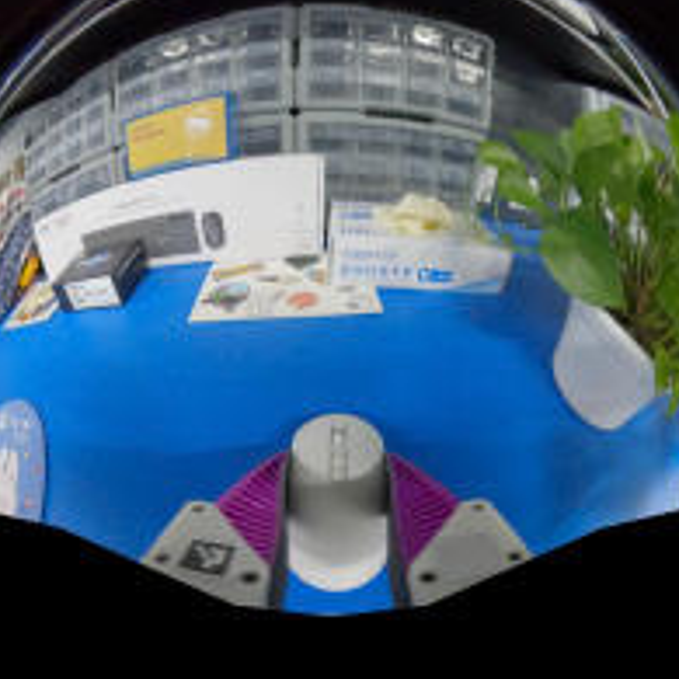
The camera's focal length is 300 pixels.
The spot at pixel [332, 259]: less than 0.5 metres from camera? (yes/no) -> Yes
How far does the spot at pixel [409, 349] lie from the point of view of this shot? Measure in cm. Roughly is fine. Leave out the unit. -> 28
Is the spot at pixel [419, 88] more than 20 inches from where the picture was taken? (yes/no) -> No
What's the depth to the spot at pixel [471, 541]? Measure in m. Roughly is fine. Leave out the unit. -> 0.08
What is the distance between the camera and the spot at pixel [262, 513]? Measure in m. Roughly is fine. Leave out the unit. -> 0.10
